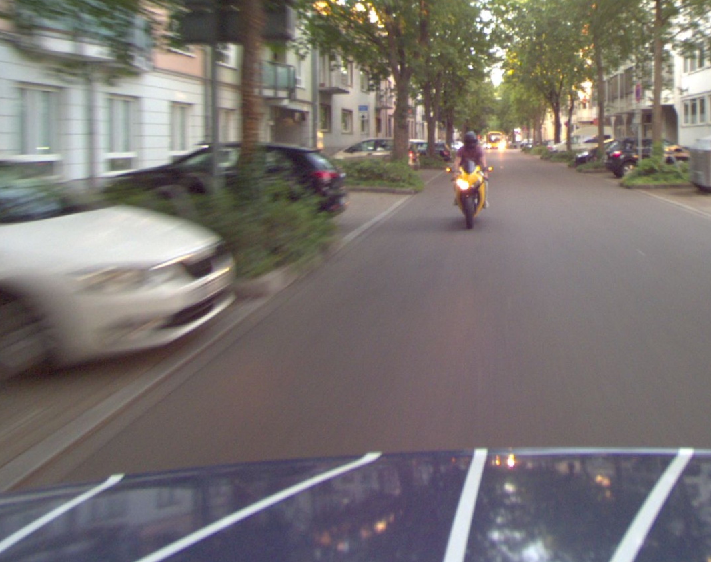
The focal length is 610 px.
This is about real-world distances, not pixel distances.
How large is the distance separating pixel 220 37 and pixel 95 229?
4.58 meters

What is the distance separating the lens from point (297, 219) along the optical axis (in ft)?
27.0

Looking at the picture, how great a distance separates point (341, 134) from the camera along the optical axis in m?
36.3

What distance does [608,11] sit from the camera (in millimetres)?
19587

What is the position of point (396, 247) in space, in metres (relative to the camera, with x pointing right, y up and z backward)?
(0.71, 0.54, -9.79)

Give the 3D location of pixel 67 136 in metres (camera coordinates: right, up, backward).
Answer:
(-5.90, 3.16, -13.97)

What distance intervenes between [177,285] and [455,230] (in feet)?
22.9

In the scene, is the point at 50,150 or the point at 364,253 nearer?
the point at 364,253

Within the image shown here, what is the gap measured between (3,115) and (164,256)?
9.11 m

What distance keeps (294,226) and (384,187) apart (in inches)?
398

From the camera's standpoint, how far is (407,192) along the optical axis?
17394 millimetres

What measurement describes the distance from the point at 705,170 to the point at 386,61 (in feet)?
33.2

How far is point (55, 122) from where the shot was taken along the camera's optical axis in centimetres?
1385

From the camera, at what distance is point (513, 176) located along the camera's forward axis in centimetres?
2474

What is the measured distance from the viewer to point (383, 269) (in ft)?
27.1

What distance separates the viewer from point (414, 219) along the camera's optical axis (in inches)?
510

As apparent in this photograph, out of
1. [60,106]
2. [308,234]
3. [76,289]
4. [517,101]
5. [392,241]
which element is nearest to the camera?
[76,289]

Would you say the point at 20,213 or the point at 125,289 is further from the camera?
the point at 20,213

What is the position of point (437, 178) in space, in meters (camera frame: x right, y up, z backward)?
(3.50, 4.24, -25.10)

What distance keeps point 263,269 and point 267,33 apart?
3.83 metres

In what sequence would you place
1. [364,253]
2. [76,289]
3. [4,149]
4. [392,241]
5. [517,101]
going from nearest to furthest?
[76,289] < [364,253] < [392,241] < [4,149] < [517,101]

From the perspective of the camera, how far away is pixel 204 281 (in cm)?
513

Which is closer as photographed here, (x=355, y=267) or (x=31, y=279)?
(x=31, y=279)
